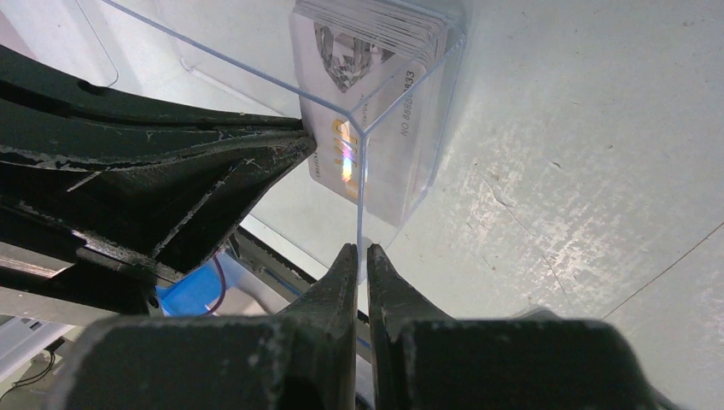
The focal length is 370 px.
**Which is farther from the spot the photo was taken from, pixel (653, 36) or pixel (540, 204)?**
Pixel (540, 204), by depth.

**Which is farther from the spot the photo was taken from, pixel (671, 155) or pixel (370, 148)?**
Pixel (370, 148), by depth.

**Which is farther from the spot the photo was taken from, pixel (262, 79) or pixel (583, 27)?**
Pixel (262, 79), by depth.

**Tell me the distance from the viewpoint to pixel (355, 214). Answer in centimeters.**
25.2 centimetres from the camera.

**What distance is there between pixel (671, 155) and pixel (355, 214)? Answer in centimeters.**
They're about 17.5 centimetres apart.

